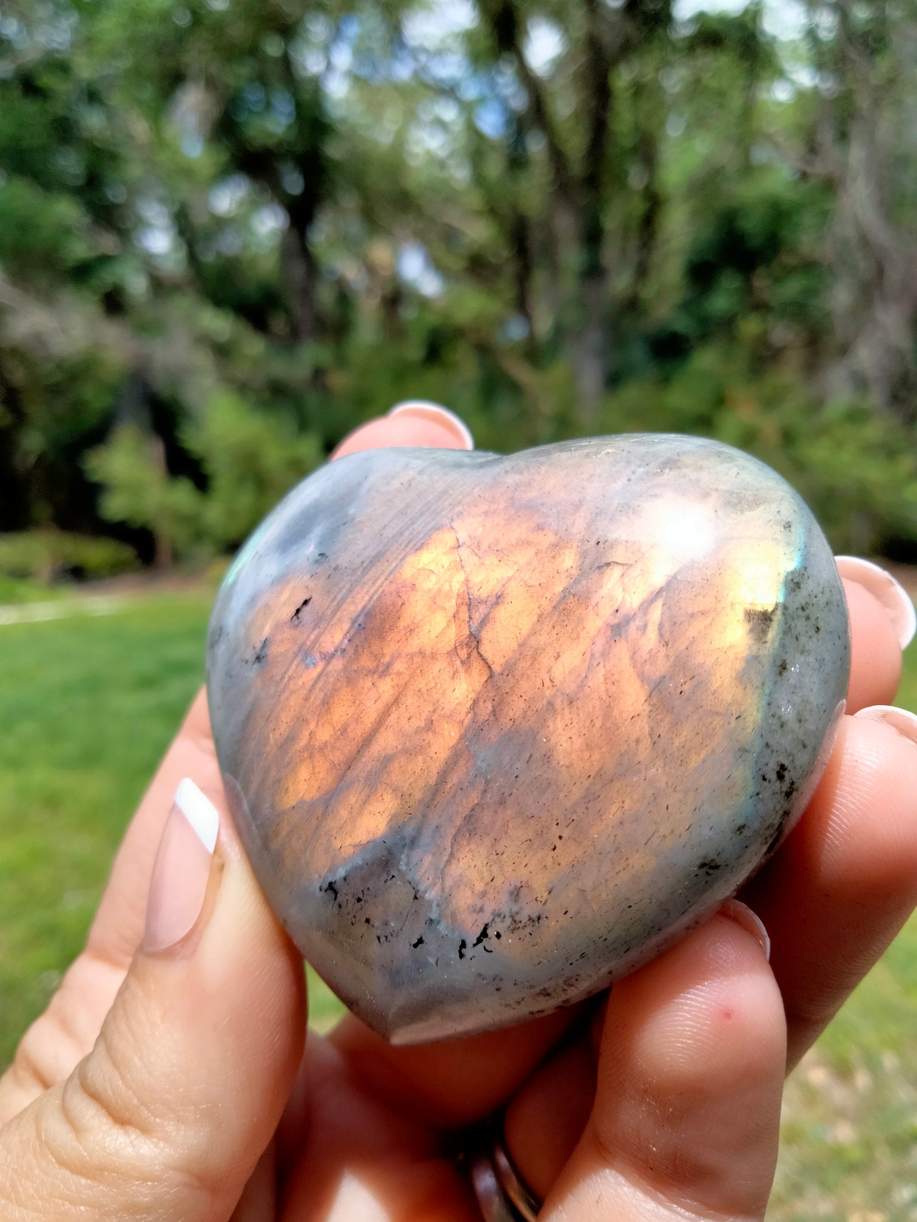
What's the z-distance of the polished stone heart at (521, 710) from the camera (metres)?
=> Depth: 0.10 metres.
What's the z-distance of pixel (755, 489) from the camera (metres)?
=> Depth: 0.10 metres.
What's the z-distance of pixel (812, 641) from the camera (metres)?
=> Depth: 0.10 metres.
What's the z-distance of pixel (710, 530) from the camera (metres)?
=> Depth: 0.10 metres.
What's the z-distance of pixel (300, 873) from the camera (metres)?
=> Depth: 0.10 metres.
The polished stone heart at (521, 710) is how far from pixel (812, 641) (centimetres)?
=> Best guess: 3 centimetres.
